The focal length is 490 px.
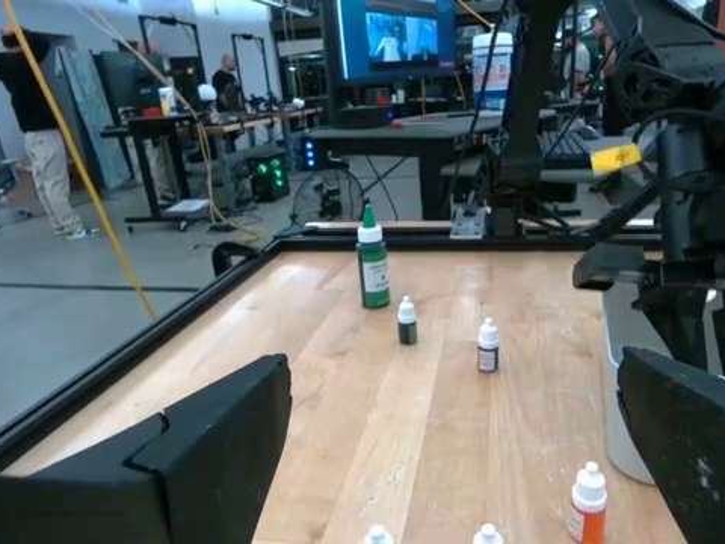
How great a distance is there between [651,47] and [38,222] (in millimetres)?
5990

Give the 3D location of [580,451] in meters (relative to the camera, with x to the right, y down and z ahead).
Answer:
(0.153, 0.125, 0.327)

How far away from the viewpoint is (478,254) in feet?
2.385

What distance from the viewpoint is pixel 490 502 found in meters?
0.296

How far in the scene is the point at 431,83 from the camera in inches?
63.11

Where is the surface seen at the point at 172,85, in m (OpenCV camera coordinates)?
(-1.436, -1.425, 3.868)

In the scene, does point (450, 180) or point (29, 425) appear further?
point (450, 180)

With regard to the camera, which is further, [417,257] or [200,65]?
[200,65]

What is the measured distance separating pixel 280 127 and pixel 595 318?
4.724 metres

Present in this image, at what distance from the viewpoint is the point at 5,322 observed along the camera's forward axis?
287.0 cm

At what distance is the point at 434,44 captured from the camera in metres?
1.540

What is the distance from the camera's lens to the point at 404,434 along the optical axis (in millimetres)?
367

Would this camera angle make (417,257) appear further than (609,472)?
Yes

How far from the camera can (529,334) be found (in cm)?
48.8

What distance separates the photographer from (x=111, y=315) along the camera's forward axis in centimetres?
283.7

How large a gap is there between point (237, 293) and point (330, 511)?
1.357 ft

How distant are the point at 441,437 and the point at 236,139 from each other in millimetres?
4660

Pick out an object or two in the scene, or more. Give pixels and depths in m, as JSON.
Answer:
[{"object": "green bottle", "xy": [372, 265], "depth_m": 0.559}]
